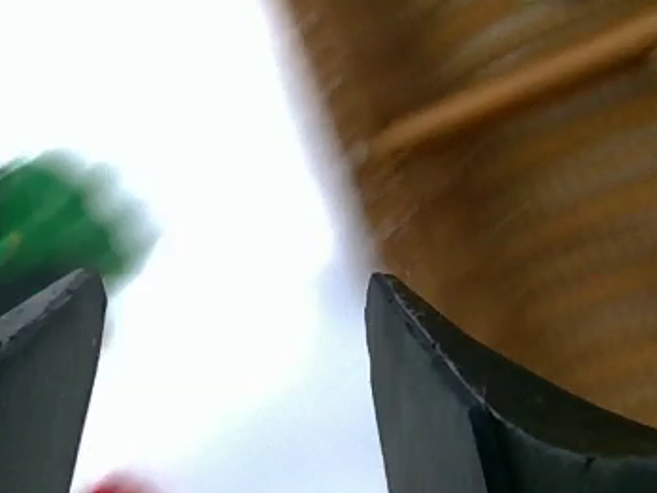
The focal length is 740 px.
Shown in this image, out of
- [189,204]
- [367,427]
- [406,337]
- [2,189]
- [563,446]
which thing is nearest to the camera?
[563,446]

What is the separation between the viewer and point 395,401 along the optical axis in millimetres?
121

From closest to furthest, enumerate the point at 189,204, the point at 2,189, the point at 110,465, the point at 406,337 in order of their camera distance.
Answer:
1. the point at 406,337
2. the point at 2,189
3. the point at 189,204
4. the point at 110,465

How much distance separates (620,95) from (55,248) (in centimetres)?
18.3

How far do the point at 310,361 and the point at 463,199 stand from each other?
11.9cm

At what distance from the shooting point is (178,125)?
1.178ft

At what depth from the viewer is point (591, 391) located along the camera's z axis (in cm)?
27.5

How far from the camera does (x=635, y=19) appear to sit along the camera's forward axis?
7.62 inches

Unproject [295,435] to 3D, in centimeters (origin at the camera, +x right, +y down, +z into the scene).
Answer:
(-1.7, 9.0, 36.1)

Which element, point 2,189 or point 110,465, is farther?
point 110,465

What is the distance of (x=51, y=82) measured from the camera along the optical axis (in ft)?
1.316

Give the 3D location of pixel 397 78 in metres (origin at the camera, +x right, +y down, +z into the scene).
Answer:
(0.024, -0.059, 0.259)

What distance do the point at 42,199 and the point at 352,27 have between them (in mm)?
117

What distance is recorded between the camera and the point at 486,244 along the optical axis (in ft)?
0.897

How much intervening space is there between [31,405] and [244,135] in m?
0.247

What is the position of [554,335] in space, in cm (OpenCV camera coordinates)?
(8.0, 3.1, 27.8)

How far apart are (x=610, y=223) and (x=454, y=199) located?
0.052 metres

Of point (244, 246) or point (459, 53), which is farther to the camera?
point (244, 246)

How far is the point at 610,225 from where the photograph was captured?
25.9 cm

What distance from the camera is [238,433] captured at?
381 millimetres

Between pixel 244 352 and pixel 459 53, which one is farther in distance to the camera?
pixel 244 352

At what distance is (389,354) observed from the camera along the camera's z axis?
126 millimetres

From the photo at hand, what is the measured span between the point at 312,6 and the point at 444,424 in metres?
0.182
